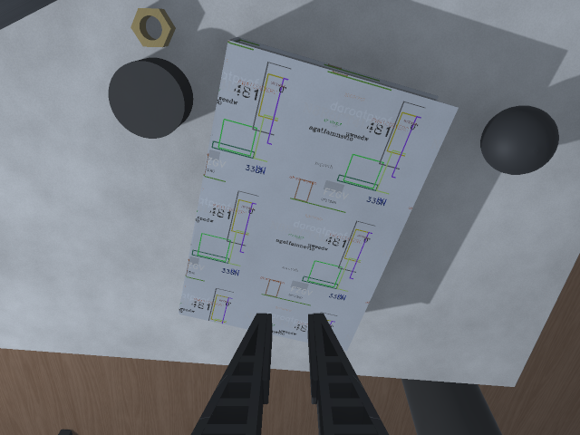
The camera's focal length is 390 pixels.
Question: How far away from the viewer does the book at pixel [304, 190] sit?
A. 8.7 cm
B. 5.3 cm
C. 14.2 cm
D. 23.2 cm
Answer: D

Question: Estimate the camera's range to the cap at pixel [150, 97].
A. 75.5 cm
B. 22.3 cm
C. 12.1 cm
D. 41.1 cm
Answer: B

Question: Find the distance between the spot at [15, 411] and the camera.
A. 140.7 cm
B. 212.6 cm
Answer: A

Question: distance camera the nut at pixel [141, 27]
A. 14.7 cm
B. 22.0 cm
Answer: B

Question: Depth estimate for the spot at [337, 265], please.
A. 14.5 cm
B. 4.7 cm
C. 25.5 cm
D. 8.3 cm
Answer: C

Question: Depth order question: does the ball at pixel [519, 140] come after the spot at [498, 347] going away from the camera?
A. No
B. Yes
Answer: A

